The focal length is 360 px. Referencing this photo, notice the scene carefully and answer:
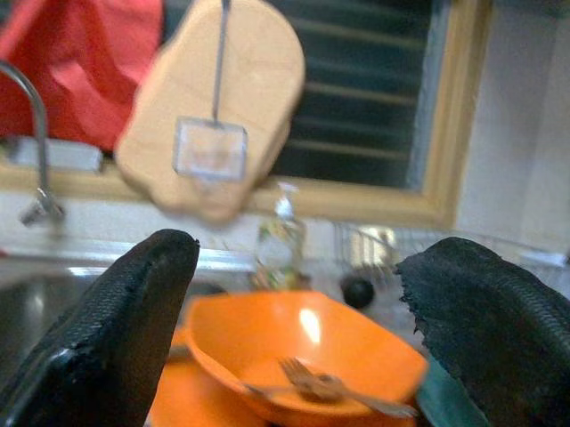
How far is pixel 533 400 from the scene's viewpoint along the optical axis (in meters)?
0.062

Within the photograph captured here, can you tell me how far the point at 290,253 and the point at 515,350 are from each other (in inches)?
20.83

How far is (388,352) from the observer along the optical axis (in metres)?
0.326

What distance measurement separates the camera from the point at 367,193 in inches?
30.66

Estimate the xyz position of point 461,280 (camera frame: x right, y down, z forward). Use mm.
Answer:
(38, 15, 76)

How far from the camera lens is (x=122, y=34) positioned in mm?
657

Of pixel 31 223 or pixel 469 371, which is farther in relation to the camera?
pixel 31 223

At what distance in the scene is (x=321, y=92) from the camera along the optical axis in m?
0.762

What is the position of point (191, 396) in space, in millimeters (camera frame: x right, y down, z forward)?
(-77, 154, 295)

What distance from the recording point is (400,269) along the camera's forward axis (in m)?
0.097

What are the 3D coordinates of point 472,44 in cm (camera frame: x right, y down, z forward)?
(38.5, -34.1, 72.5)

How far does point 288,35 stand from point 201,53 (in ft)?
0.570

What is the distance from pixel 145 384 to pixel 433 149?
2.690 feet

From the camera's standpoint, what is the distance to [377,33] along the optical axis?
762mm

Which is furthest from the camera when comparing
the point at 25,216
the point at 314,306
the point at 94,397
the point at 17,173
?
the point at 17,173

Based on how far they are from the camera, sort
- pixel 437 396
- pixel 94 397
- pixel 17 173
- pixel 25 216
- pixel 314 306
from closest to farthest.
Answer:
pixel 94 397 → pixel 437 396 → pixel 314 306 → pixel 25 216 → pixel 17 173

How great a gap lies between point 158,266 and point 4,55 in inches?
28.95

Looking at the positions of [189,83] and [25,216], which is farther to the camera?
[189,83]

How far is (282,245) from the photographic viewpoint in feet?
1.933

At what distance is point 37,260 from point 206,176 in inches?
13.10

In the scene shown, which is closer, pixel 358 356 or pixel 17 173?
pixel 358 356

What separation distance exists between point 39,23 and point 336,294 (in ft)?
2.247

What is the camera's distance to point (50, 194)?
639 mm
